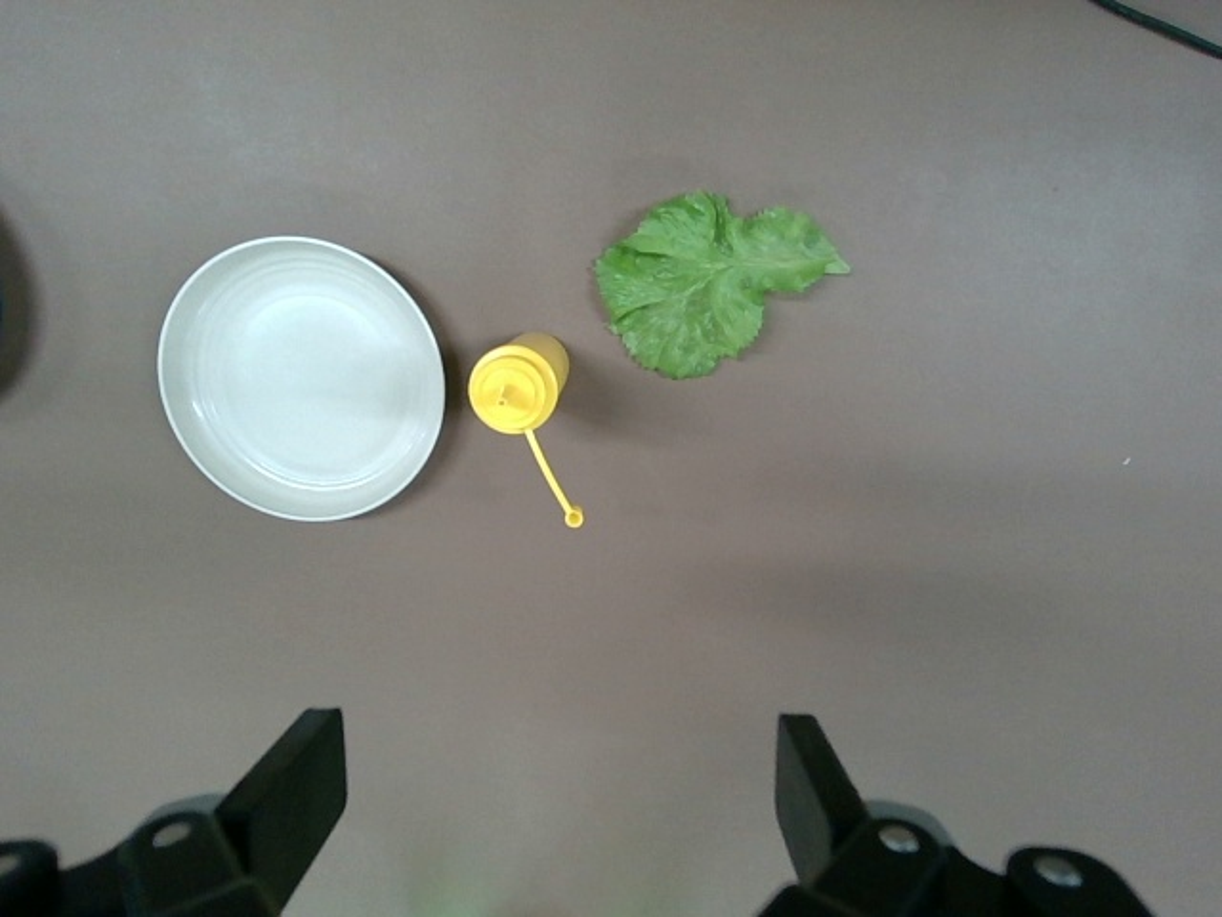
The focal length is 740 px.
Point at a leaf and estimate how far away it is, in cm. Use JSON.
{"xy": [684, 285], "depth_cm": 50.9}
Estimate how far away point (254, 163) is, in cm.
49.6
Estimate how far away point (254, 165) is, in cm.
49.7
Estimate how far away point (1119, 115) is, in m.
0.490
